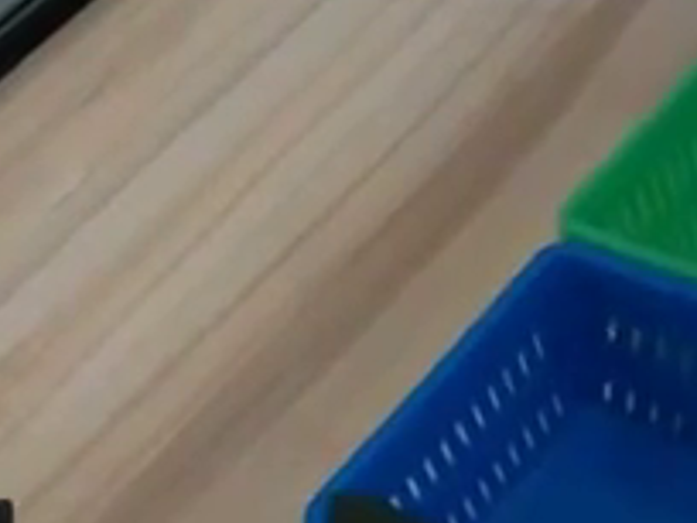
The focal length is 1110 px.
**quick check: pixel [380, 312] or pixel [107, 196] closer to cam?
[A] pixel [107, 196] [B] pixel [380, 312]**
B

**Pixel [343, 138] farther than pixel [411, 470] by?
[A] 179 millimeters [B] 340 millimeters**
A

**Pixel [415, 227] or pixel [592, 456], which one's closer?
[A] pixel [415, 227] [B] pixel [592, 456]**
B

